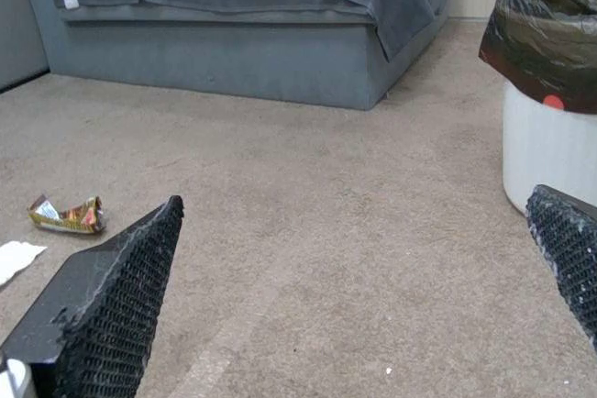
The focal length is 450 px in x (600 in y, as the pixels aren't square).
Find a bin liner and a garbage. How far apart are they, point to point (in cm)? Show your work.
Bin liner: at (588, 43), depth ≈ 58.6 cm
Garbage: at (83, 219), depth ≈ 82.8 cm
Gap in the image plane ≈ 81.3 cm
Depth gap = 82.8 − 58.6 = 24.2 cm
Total distance = √(gap in the image plane² + depth gap²) = √(81.3² + 24.2²) = 84.8 cm
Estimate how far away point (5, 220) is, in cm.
90.0
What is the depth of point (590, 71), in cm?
60.1
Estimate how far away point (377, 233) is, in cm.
76.7
